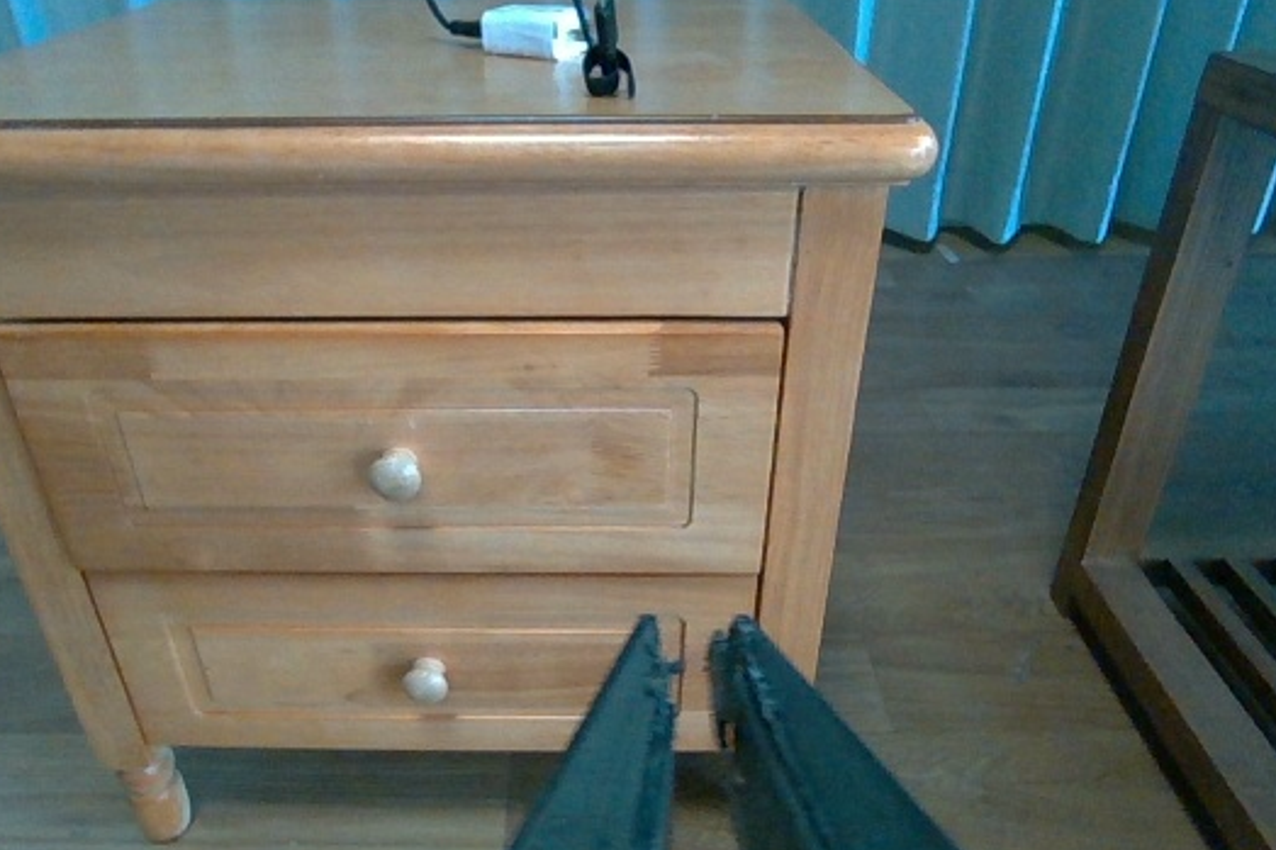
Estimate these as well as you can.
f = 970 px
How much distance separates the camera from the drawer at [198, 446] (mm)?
Around 483mm
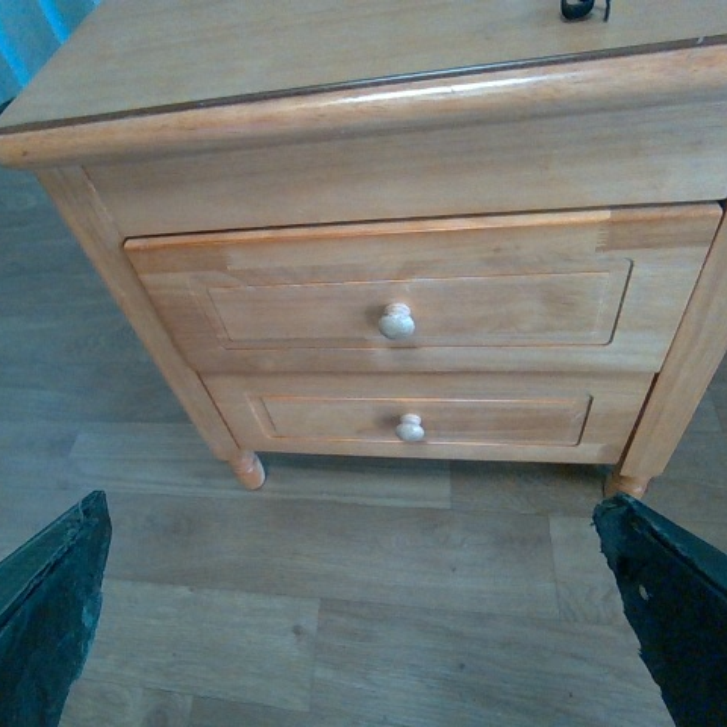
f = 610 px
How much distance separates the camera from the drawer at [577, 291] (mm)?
Around 389mm
